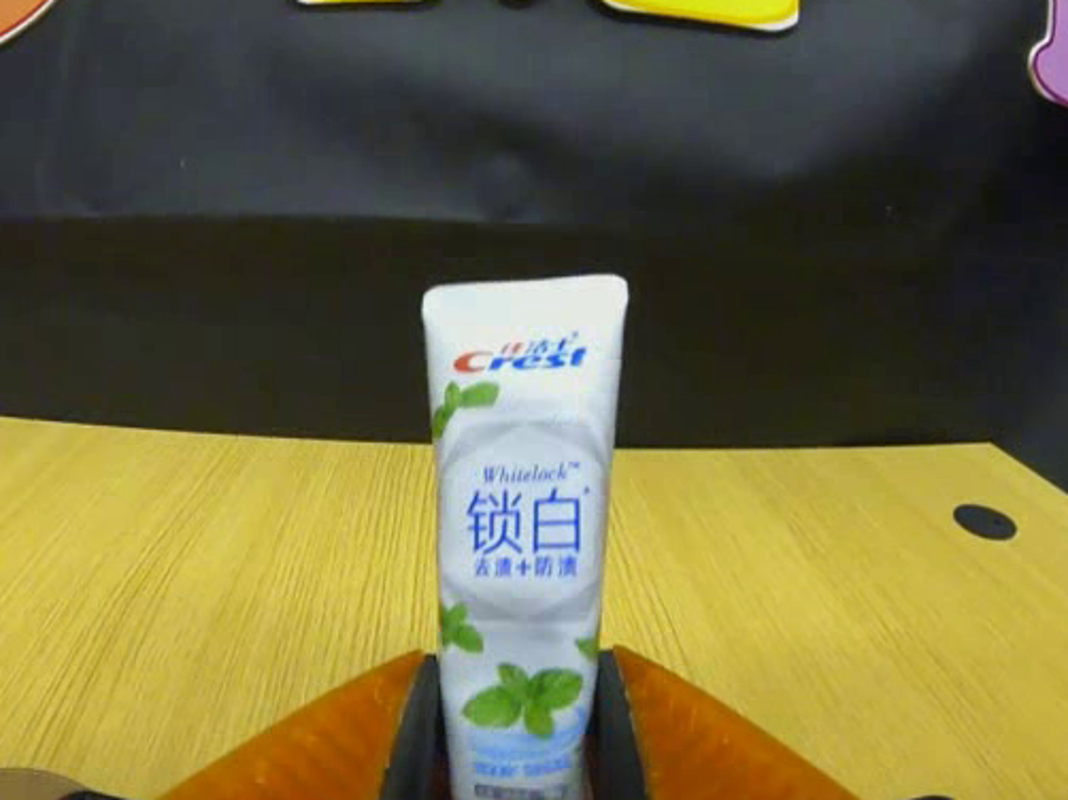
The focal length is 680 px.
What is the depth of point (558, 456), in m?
0.11
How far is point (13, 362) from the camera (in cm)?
43.5
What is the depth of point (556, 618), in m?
0.11
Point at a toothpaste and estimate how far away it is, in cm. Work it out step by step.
Location: (520, 337)
Edges: (439, 584), (601, 584)
Apparent size = 601 - 439 = 162 px
True size: about 2.9 cm
Distance = focal length * true size / apparent size = 680 * 2.9 / 162 = 12.2 cm
